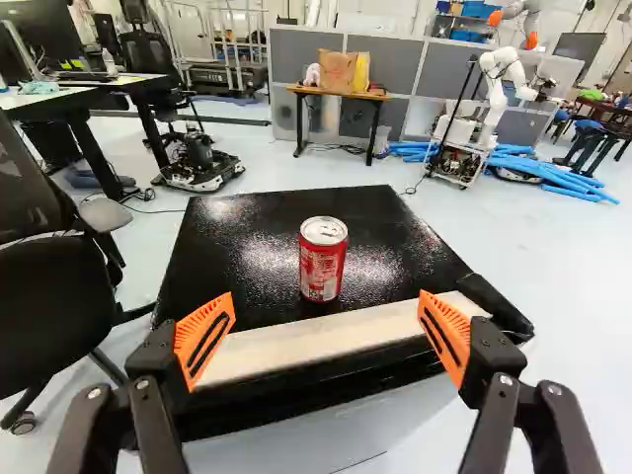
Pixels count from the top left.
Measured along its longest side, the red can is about 11.0 centimetres.
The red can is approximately 5.2 centimetres in width.
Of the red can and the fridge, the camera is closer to the red can.
